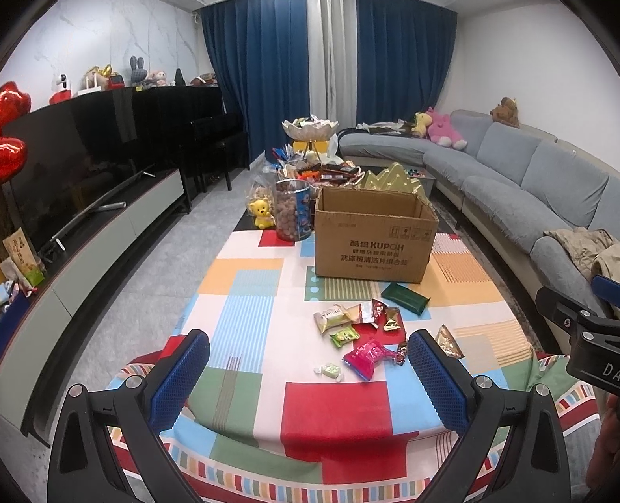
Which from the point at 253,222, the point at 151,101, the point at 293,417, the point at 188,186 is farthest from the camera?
the point at 188,186

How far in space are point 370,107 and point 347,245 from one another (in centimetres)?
265.6

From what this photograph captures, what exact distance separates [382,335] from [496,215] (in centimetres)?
104.2

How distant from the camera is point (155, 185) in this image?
1.329 meters

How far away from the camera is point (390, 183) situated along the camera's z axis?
0.592 m

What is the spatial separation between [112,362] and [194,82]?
8.800 ft

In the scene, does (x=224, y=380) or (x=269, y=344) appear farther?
(x=269, y=344)

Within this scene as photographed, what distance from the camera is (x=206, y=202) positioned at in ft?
6.488

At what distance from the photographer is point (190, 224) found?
5.396ft

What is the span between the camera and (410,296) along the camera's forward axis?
44.4 cm

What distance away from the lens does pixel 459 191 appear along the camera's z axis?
4.484 ft

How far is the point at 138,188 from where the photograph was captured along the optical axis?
1.313 m

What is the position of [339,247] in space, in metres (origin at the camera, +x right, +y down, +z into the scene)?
(0.056, -0.008, 0.461)

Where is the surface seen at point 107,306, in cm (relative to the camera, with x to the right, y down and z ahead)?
(-110.9, 28.2, 95.3)

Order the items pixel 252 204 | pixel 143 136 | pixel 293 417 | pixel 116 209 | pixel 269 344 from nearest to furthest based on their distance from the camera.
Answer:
pixel 293 417 → pixel 269 344 → pixel 252 204 → pixel 116 209 → pixel 143 136

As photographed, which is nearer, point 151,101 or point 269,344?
point 269,344

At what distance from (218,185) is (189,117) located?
78.7 centimetres

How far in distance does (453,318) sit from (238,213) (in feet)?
5.322

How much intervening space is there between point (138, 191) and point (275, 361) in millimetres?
1502

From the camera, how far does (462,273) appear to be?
0.509 m

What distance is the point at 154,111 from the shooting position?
1.322 m

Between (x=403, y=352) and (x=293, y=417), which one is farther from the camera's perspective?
(x=403, y=352)

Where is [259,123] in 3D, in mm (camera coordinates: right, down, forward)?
(-577, -1499, 2502)
